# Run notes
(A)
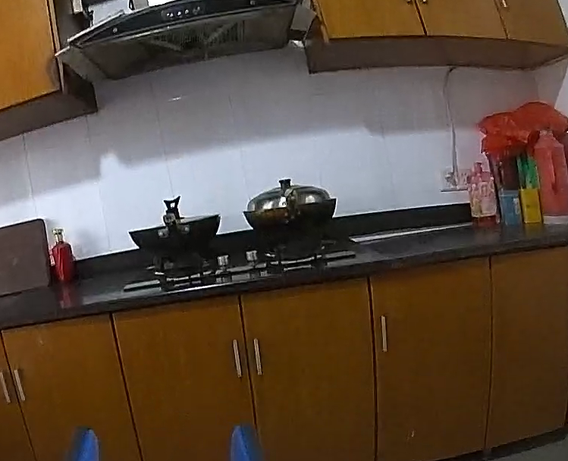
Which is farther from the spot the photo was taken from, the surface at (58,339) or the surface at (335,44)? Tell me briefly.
Looks like the surface at (335,44).
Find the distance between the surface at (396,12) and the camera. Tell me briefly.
Looks like 152 cm.
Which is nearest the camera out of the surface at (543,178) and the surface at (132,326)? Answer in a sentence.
The surface at (132,326) is closest.
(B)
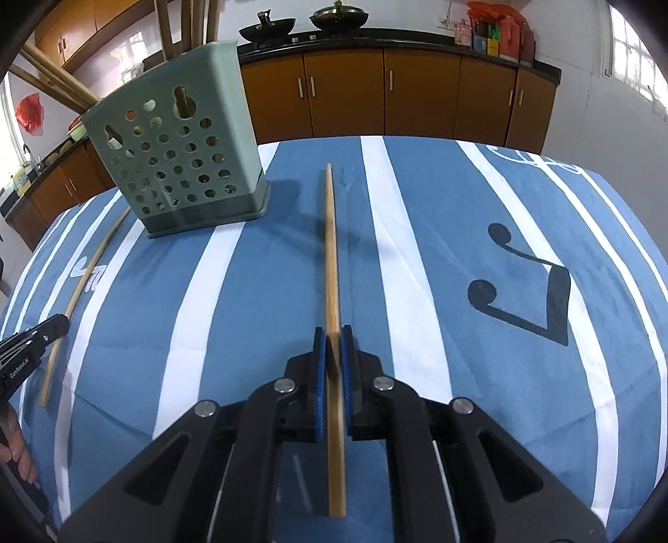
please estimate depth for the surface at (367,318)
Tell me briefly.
14 cm, roughly.
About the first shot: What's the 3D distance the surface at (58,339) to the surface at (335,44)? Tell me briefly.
Around 135 cm, point to point.
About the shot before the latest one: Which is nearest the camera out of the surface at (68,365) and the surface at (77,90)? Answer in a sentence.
The surface at (68,365) sits closer.
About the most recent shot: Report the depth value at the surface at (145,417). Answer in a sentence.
It's roughly 10 cm from the lens.
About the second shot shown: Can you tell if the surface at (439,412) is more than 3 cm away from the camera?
yep
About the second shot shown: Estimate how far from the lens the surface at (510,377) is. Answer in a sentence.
It's about 11 cm away.
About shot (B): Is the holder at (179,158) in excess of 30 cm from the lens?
nope
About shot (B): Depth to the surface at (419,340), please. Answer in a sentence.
I'd estimate 13 cm.
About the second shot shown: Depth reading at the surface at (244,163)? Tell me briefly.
Looks like 17 cm.
